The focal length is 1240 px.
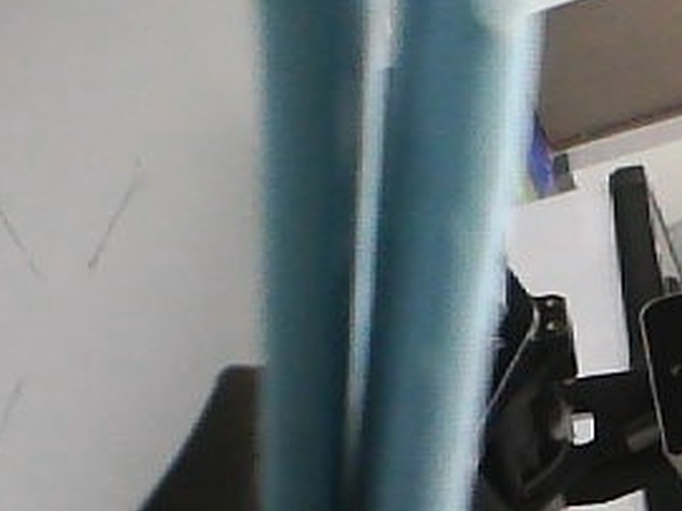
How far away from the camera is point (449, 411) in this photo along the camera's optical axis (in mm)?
80

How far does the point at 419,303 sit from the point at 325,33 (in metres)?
0.017

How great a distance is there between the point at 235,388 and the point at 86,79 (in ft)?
7.584

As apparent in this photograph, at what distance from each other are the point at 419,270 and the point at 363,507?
0.021 meters

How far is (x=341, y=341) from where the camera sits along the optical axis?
75 mm

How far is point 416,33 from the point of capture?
6.3 centimetres

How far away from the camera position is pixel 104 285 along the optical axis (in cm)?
217.0

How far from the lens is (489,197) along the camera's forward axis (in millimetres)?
65

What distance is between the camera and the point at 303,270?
0.227 ft

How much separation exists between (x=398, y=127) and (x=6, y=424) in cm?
181.8

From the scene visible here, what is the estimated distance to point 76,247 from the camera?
2.127 metres

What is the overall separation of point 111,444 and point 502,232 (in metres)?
2.036

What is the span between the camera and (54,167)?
213.3 centimetres

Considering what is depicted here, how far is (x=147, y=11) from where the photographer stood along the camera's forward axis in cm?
271.0

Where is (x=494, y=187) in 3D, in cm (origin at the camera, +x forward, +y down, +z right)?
(6.5, -0.4, 0.8)

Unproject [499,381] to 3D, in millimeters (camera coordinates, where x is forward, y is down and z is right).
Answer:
(508, 50, 63)

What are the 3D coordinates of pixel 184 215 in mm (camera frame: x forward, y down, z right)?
(2558, -83, -322)
